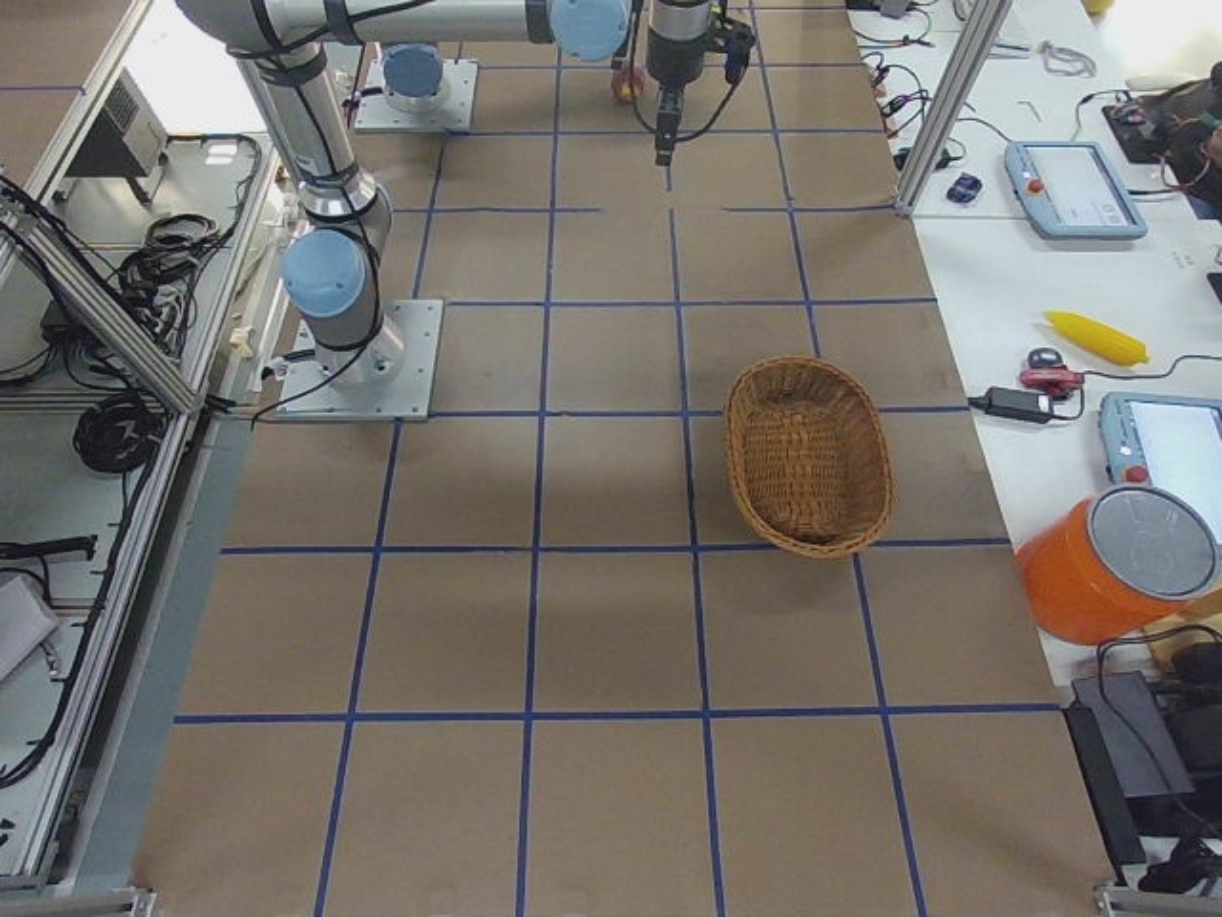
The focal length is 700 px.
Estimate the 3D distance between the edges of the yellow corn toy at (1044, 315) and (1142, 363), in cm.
18.3
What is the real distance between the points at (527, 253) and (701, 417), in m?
0.491
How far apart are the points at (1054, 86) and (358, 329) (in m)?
1.798
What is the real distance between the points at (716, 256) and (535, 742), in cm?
92.5
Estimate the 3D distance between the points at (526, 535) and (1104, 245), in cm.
133.9
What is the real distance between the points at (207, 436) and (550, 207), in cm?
134.8
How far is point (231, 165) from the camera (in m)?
2.478
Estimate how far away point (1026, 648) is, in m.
0.986
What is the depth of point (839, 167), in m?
1.484
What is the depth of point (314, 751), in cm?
92.8
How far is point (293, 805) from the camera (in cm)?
89.6
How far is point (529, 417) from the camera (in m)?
1.182
